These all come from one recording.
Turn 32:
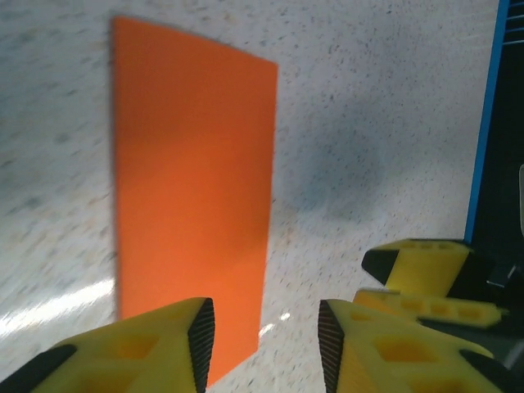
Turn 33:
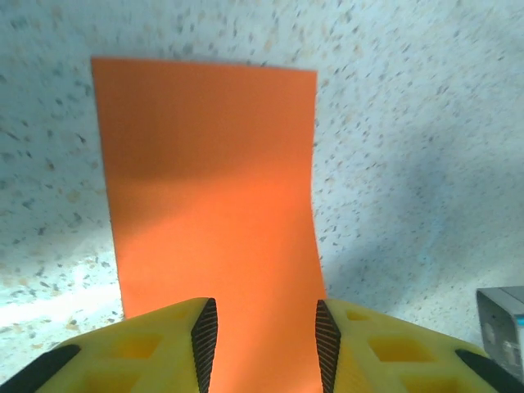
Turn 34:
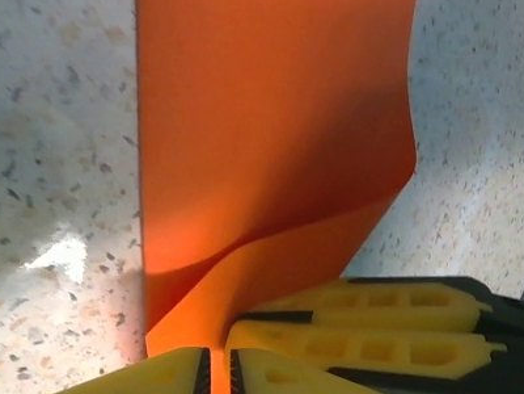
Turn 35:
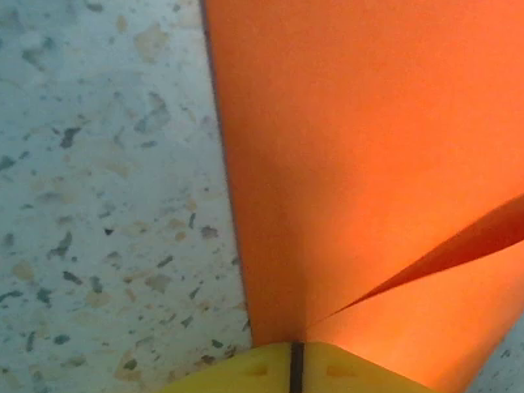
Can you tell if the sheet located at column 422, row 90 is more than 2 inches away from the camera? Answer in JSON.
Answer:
{"value": true}
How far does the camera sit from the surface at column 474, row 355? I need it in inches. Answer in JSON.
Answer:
{"value_in": 5.1}
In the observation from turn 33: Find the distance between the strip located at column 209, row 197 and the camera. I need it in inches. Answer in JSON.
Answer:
{"value_in": 5.2}
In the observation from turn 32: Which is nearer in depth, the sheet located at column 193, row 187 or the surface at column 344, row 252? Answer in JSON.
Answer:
{"value": "sheet located at column 193, row 187"}
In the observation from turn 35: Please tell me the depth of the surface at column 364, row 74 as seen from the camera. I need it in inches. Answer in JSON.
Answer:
{"value_in": 3.0}
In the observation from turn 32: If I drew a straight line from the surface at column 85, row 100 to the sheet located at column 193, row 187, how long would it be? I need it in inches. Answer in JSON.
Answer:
{"value_in": 2.5}
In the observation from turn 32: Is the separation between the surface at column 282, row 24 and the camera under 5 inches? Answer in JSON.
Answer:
{"value": false}
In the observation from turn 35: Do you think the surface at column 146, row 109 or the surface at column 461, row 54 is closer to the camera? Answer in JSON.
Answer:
{"value": "surface at column 146, row 109"}
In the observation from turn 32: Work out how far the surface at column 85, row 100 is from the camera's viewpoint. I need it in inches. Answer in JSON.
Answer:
{"value_in": 4.9}
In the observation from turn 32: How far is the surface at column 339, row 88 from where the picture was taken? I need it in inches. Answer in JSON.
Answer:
{"value_in": 9.2}
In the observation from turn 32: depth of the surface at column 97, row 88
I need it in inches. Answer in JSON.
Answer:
{"value_in": 5.0}
